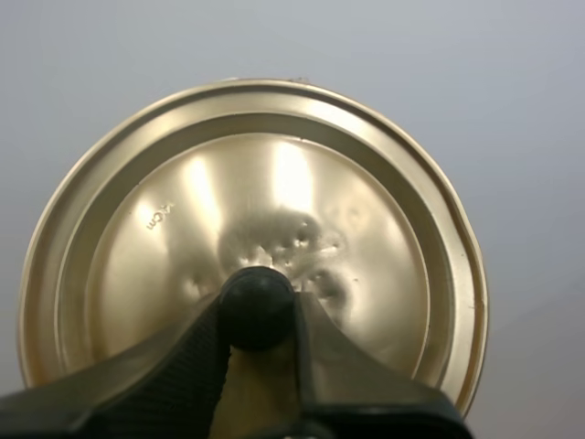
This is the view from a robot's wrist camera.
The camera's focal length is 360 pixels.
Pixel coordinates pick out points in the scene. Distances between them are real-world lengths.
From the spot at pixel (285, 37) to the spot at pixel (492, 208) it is 11.8 in.
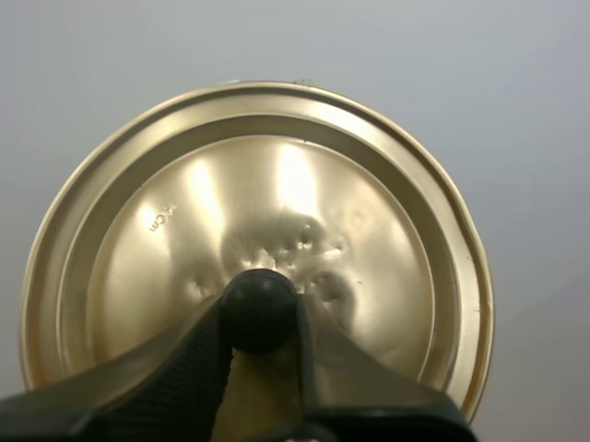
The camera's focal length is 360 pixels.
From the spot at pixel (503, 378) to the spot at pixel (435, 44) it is 17.0 in.
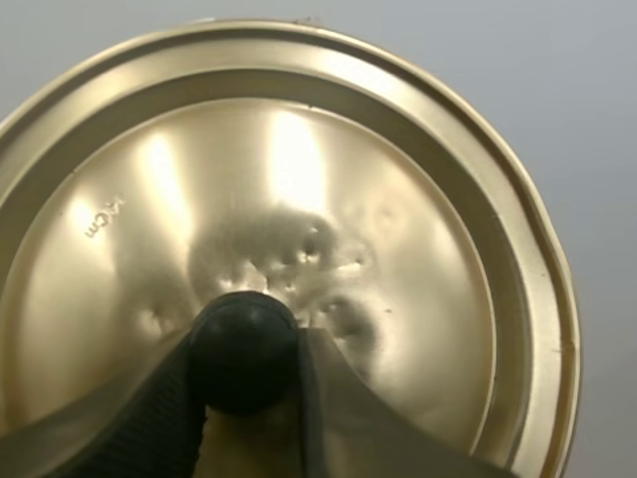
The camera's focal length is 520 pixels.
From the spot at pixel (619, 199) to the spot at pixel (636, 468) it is 10.7 in.
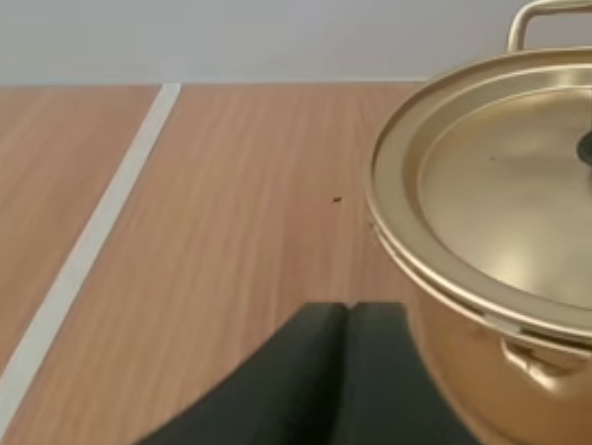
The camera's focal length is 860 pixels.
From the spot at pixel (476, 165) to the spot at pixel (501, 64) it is 2.7 in.
